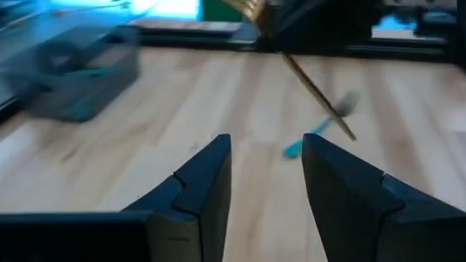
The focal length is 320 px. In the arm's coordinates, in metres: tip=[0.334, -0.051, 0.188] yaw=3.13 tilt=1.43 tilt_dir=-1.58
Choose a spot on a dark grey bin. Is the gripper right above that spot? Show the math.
Dark grey bin: pixel (66, 85)
Going straight down, the gripper lands: below the image
Error right in the image ≈ -0.245 m
Error up in the image ≈ 0.302 m
Image right, in the arm's axes = (cos(yaw), sin(yaw)) = (cos(3.13), sin(3.13)) = (-1.000, 0.012)
Image up, in the arm's axes = (-sin(yaw), cos(yaw)) = (-0.012, -1.000)
Move = error right * image right + error up * image up = -0.245 * (-1.000, 0.012) + 0.302 * (-0.012, -1.000) = (0.241, -0.305) m
Target = tip + move = (0.334, -0.051) + (0.241, -0.305) = (0.575, -0.356) m
Length of the move = sqrt(0.241^2 + (-0.305)^2) = 0.389 m
Lined up (within 0.02 m)? 0.389 >= 0.02, so no
